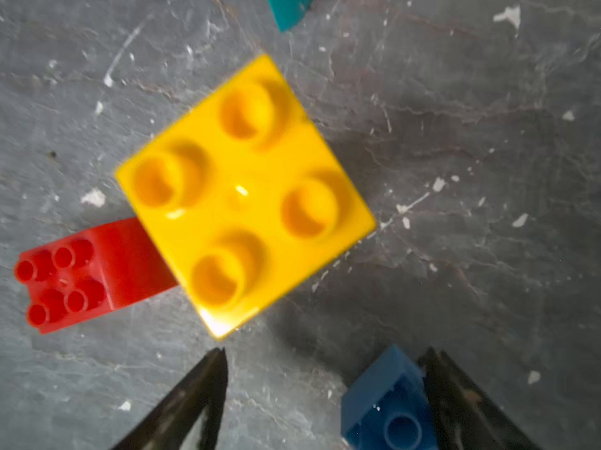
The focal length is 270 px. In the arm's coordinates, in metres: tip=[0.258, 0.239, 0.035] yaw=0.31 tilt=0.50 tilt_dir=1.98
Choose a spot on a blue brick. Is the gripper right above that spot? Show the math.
Blue brick: at (381, 405)
Spot straight below the gripper: (334, 333)
Offset right in the picture ~ 0.018 m
Offset up in the picture ~ -0.014 m
Picture right, in the arm's axes = (cos(yaw), sin(yaw)) = (cos(0.31), sin(0.31)) = (0.952, 0.305)
Picture up, in the arm's axes = (-sin(yaw), cos(yaw)) = (-0.305, 0.952)
Move = offset right * picture right + offset up * picture up = 0.018 * (0.952, 0.305) + (-0.014) * (-0.305, 0.952) = (0.021, -0.008) m
Target = tip + move = (0.258, 0.239) + (0.021, -0.008) = (0.279, 0.231) m
Distance to move = sqrt(0.021**2 + (-0.008)**2) = 0.022 m
Lined up (within 0.02 m)? 0.022 >= 0.02, so no
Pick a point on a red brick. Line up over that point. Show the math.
Red brick: at (81, 279)
Spot straight below the gripper: (334, 333)
Offset right in the picture ~ -0.098 m
Offset up in the picture ~ 0.023 m
Picture right, in the arm's axes = (cos(yaw), sin(yaw)) = (cos(0.31), sin(0.31)) = (0.952, 0.305)
Picture up, in the arm's axes = (-sin(yaw), cos(yaw)) = (-0.305, 0.952)
Move = offset right * picture right + offset up * picture up = -0.098 * (0.952, 0.305) + 0.023 * (-0.305, 0.952) = (-0.100, -0.008) m
Target = tip + move = (0.258, 0.239) + (-0.100, -0.008) = (0.158, 0.231) m
Distance to move = sqrt((-0.100)**2 + (-0.008)**2) = 0.100 m
Lined up before the move (within 0.02 m)? 0.100 >= 0.02, so no
